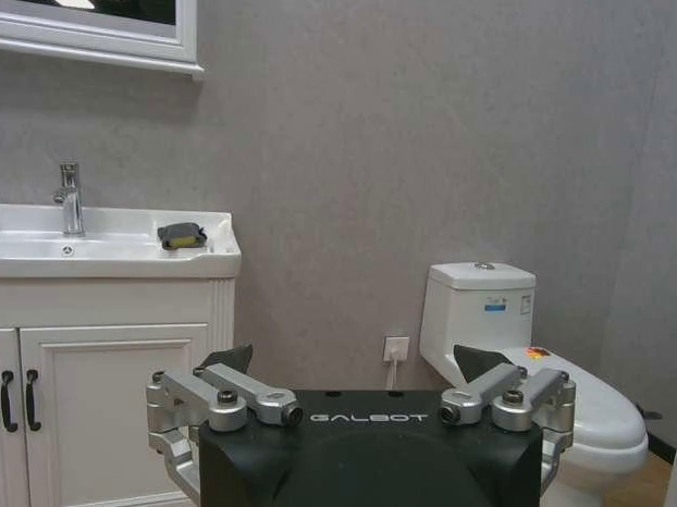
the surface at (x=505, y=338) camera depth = 1.4 m
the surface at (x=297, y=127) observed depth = 1.3 m
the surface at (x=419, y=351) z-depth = 1.6 m
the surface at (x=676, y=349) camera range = 1.7 m
